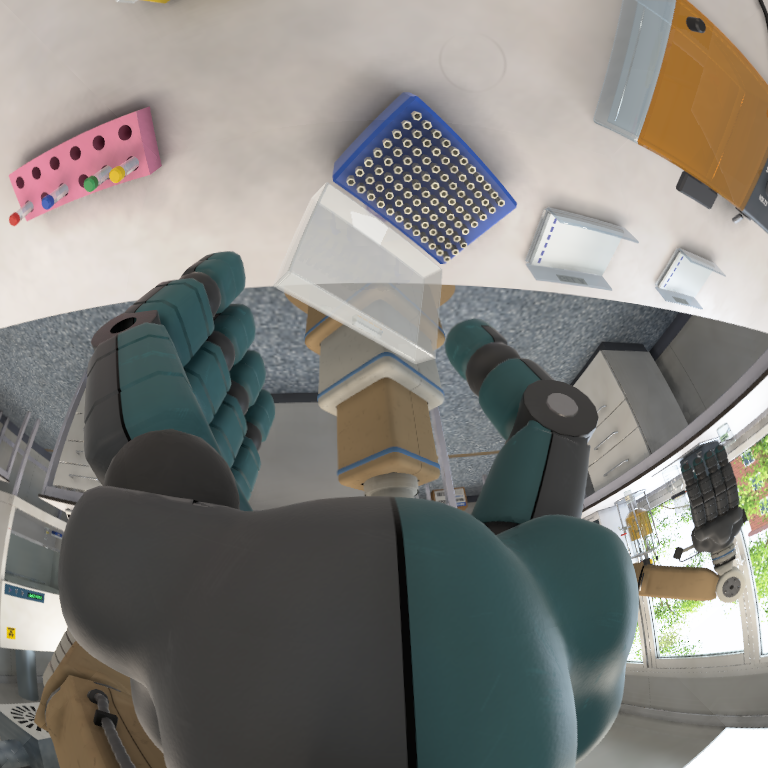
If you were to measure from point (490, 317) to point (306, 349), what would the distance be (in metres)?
0.96

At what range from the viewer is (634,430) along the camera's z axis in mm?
1476

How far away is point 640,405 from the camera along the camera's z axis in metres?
1.54

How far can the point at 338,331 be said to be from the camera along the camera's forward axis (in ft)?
3.12

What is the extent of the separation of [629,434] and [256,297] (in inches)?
81.09

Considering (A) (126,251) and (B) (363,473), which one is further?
(B) (363,473)

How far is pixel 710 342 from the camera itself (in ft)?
4.54

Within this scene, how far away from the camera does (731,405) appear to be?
0.81m

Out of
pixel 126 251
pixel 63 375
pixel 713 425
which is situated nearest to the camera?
pixel 126 251

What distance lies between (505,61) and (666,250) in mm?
305

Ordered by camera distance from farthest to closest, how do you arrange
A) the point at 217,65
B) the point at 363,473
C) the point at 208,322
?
the point at 363,473
the point at 217,65
the point at 208,322

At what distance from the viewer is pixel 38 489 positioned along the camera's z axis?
2283 mm

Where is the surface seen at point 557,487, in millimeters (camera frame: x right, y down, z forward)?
(49, 30, 84)

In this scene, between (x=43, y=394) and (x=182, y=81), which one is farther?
(x=43, y=394)

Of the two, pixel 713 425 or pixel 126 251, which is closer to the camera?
pixel 126 251

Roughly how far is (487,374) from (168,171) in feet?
0.95

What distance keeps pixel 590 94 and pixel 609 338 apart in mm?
2085

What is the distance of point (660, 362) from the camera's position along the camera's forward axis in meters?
1.85

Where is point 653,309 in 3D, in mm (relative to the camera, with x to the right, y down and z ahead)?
(1699, -470, 1604)

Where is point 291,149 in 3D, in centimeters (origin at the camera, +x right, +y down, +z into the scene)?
(-7.2, -18.2, 21.0)

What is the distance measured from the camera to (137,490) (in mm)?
40

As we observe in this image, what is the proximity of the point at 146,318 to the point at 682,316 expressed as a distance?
2.61 meters

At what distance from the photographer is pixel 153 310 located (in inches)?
3.44
